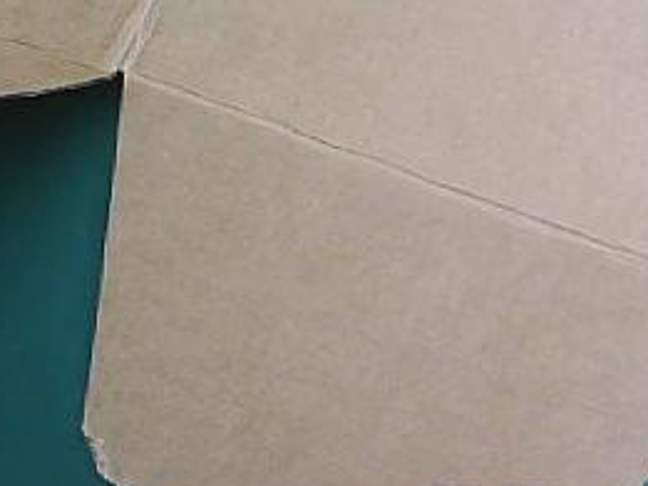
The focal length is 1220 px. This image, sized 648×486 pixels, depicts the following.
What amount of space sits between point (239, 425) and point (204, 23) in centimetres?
10.9

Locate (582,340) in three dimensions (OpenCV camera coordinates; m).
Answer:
(0.063, 0.024, 0.295)

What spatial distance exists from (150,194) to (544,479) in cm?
12.5

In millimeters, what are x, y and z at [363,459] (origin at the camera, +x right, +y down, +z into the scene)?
(10, 53, 299)

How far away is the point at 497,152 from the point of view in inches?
12.26

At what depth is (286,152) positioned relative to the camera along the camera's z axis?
12.70 inches

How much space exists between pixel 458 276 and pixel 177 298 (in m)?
0.07

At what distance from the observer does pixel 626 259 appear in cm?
29.8

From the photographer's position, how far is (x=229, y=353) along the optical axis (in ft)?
1.02

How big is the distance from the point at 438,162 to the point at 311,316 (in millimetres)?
51

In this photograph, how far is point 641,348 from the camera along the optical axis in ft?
0.96

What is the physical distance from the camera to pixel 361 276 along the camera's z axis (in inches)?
12.22

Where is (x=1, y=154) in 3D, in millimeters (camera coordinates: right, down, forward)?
(-84, -23, 339)

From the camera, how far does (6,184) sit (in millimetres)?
336

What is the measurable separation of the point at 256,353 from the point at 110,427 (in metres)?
0.04

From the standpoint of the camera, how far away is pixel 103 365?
1.042ft

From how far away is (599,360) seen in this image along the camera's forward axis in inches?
11.53

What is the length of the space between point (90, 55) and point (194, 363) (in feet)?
0.29
